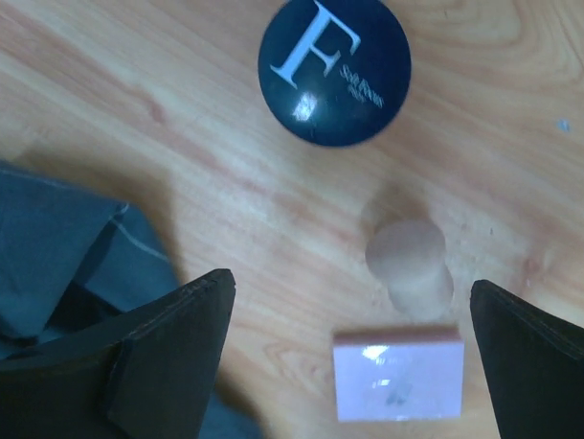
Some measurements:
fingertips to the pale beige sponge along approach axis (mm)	32
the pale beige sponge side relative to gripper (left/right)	right
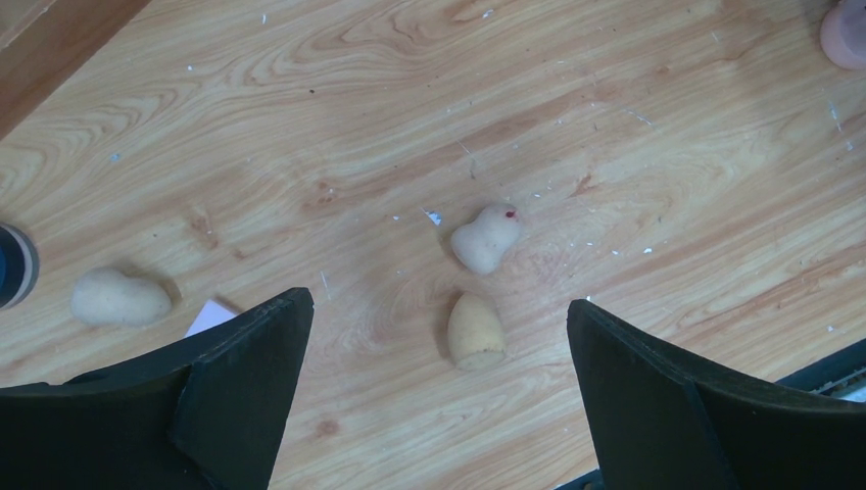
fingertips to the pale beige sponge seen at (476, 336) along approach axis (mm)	62
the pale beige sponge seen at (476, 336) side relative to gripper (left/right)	right
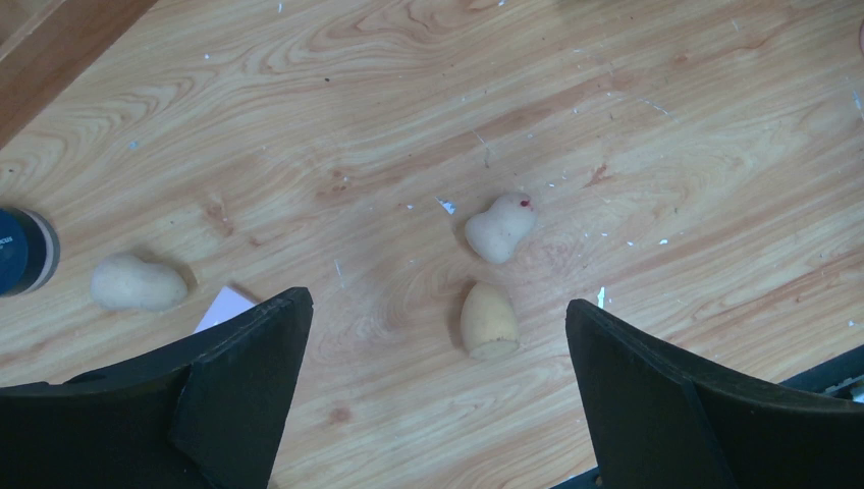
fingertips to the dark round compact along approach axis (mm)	105
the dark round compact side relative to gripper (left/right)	left
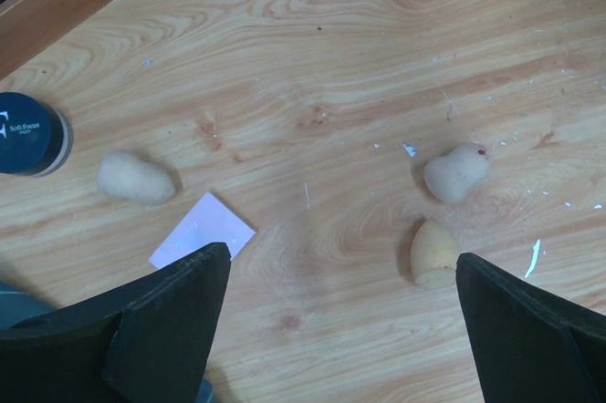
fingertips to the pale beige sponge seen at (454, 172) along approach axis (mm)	130
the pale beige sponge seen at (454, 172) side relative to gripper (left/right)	right
